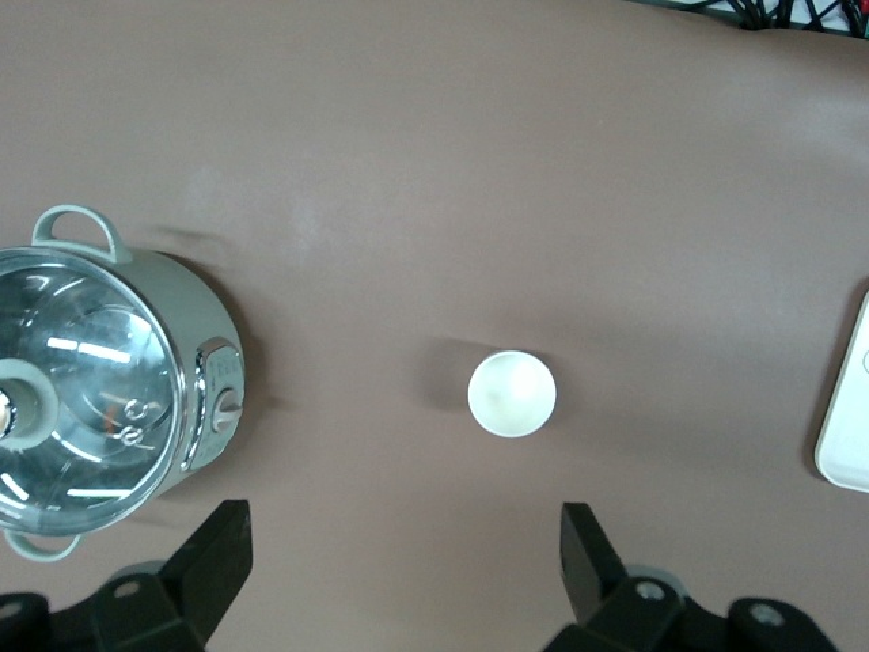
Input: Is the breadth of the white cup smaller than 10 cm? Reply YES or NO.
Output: YES.
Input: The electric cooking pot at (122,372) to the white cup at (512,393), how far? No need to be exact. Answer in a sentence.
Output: The distance separating the electric cooking pot at (122,372) and the white cup at (512,393) is roughly 36 cm.
